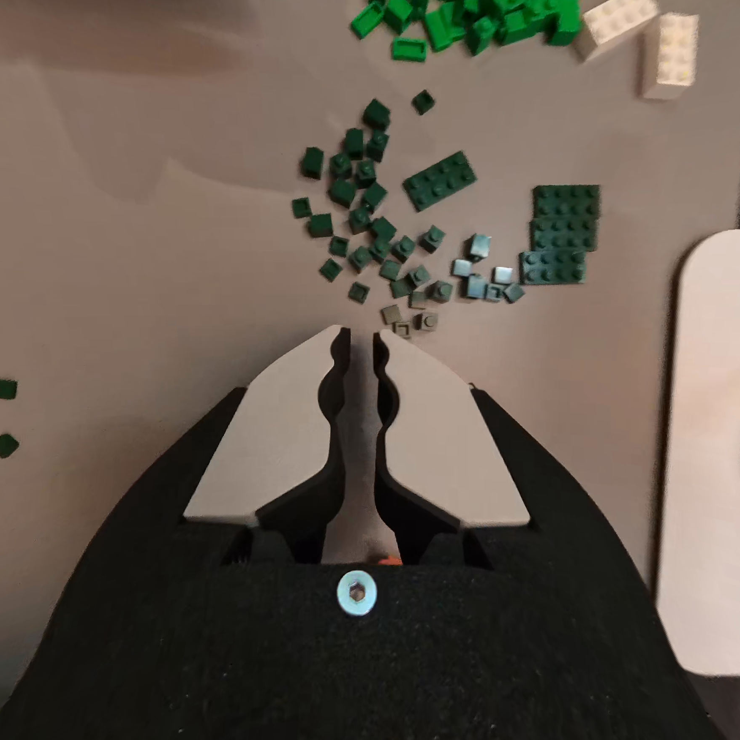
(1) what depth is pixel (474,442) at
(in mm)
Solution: 80 mm
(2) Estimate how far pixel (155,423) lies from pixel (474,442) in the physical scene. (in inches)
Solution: 5.8 in
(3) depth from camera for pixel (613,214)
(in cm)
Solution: 17.2 cm
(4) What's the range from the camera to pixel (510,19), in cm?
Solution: 15.3 cm
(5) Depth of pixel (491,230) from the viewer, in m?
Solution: 0.167 m
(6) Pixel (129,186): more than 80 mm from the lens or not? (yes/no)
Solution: yes
